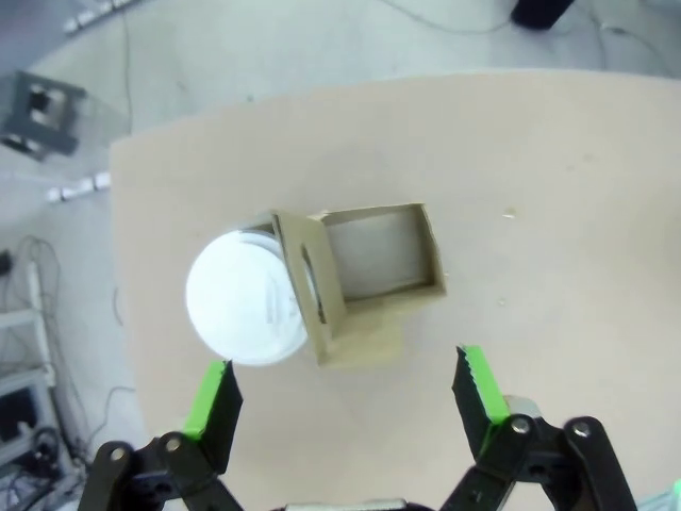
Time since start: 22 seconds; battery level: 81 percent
depth from camera for the spot at (247, 303)
Roughly is fine. Write numbers in words.
Answer: Twenty-three centimetres.
Which is nearest the camera out of the point at (266, 56) and the carrier at (378, 267)?
Answer: The carrier at (378, 267).
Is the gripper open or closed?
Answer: It is open.
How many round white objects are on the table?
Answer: There is one round white object on the table.
In this picture, how far from the camera is the point at (84, 384)? Roughly is fine. Write numbers in words.
Answer: One hundred forty-three centimetres.
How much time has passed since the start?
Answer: 22 seconds have passed since the start.
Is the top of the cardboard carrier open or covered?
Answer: The top of the cardboard carrier is open.
